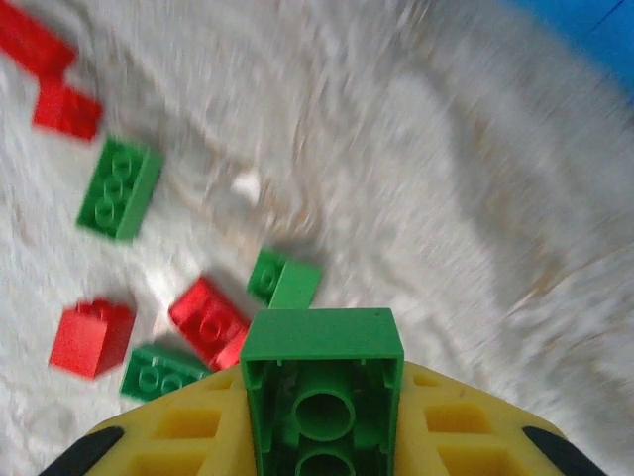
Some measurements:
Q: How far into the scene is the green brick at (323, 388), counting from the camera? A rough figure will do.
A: About 8 centimeters from the camera.
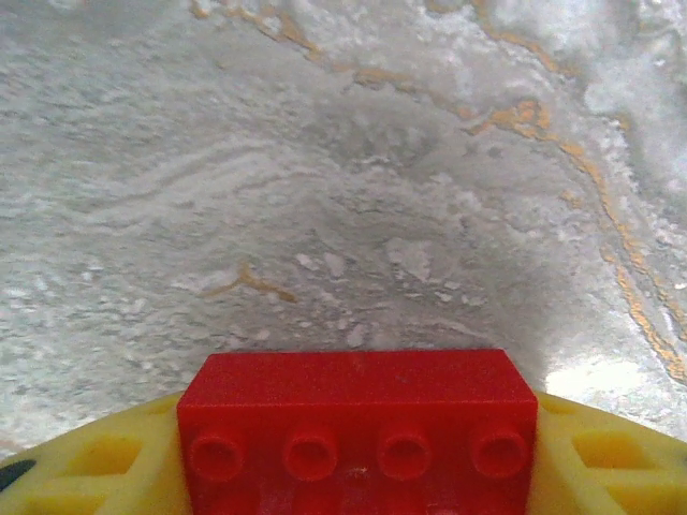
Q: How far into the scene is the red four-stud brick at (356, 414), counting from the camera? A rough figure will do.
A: About 7 centimeters from the camera.
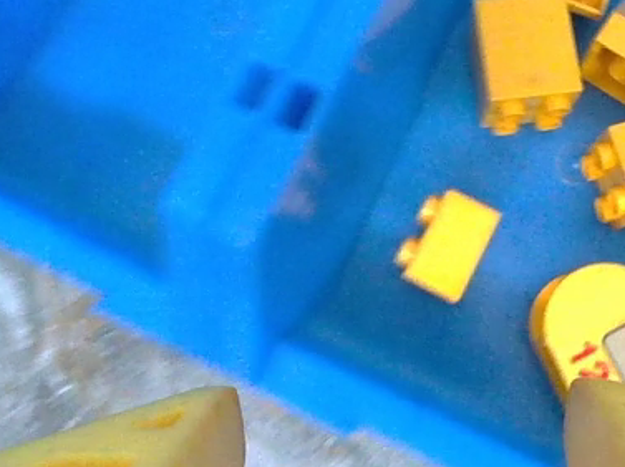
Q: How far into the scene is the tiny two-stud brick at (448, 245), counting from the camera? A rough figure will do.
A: About 20 centimeters from the camera.
